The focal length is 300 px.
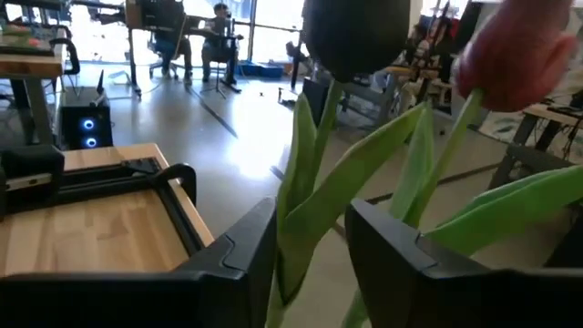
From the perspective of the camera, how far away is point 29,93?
1148mm

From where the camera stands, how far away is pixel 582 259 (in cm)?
149.4

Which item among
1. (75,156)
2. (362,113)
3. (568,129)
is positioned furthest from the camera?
(362,113)

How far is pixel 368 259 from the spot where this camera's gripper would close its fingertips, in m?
0.029

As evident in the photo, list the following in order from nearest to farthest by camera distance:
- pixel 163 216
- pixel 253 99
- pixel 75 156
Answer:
1. pixel 163 216
2. pixel 75 156
3. pixel 253 99

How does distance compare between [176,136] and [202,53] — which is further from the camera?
[202,53]

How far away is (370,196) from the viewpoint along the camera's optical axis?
7.323ft

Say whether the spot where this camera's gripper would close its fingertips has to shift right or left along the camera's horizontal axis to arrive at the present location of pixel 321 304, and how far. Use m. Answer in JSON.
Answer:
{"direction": "right", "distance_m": 0.129}

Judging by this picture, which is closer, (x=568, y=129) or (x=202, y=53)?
(x=568, y=129)

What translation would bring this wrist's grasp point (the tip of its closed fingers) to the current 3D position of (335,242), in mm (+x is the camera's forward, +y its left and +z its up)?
(1596, -253, -449)

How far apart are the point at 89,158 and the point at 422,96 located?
10.537 ft

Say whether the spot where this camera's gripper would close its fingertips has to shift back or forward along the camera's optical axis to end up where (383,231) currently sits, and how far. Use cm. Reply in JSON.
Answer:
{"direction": "back", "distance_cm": 3.2}

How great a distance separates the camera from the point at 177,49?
12.313 ft

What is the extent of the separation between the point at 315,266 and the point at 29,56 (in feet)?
5.103

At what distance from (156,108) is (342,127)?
6.817 ft

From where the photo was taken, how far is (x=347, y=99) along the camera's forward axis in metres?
3.438

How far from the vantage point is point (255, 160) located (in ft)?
8.077

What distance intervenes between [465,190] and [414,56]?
139.9 cm

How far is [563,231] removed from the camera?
83.68 inches

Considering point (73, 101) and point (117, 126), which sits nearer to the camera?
point (73, 101)

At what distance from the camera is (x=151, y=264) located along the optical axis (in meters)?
0.368

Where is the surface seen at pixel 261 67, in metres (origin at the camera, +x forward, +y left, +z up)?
(4.780, 0.450, 1.508)

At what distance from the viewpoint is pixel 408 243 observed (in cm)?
7.0

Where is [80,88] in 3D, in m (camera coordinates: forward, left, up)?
(1.969, 1.404, 0.487)

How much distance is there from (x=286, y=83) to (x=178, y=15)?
1870mm

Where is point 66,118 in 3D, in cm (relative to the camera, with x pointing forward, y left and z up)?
(167.1, 127.5, 24.2)

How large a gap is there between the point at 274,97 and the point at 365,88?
1538 mm
